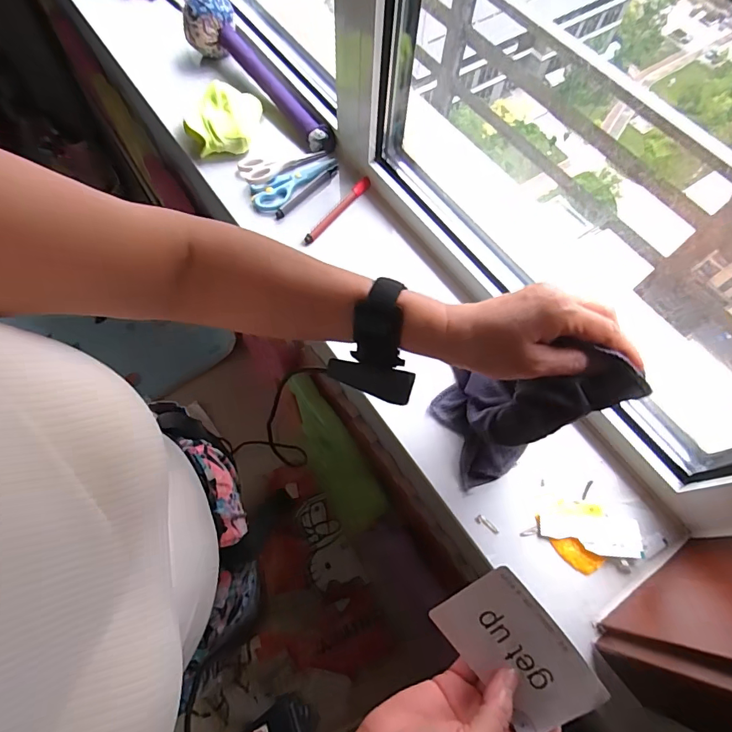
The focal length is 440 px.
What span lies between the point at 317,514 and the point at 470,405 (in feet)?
3.320

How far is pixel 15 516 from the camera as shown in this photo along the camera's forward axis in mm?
166

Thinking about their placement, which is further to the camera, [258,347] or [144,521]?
[258,347]

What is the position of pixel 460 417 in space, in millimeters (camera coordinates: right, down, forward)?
(102, 56, 472)

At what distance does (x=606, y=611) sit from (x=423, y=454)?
218 mm

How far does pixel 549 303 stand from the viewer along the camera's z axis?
0.307 meters

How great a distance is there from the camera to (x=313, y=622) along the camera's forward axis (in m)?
1.232

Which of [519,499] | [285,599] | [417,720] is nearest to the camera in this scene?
[417,720]

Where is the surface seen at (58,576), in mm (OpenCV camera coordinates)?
(-127, 87, 181)

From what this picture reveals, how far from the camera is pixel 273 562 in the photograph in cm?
128.6

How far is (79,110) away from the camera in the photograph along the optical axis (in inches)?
61.70

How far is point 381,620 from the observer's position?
4.010 feet

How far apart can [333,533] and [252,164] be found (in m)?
1.061

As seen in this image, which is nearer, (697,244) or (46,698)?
(46,698)

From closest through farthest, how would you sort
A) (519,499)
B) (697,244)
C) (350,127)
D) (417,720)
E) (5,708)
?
(5,708), (417,720), (519,499), (350,127), (697,244)

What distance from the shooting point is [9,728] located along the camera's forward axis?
0.157 meters

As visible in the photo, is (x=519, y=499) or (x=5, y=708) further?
(x=519, y=499)

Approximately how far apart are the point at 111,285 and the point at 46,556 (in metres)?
0.157

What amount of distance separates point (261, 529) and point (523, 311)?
121.2cm

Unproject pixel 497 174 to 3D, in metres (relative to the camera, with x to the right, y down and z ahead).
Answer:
(0.229, -0.334, 0.765)

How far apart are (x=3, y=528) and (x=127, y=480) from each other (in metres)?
0.058

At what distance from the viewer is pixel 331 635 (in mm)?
1218

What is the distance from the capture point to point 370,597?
1249 mm
